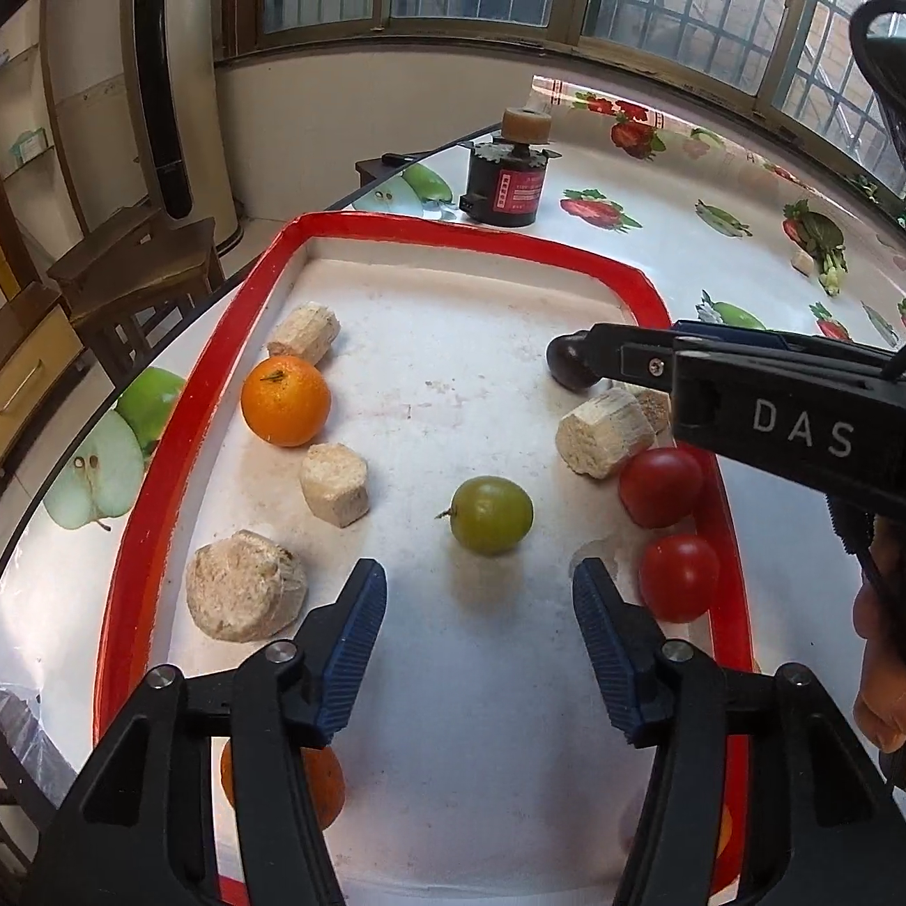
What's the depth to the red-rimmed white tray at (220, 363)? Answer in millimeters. 150
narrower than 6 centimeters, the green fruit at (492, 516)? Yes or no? Yes
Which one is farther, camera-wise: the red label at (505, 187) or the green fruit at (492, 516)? red label
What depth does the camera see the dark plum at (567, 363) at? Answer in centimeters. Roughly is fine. 18
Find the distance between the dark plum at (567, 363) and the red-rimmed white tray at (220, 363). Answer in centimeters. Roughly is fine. 15
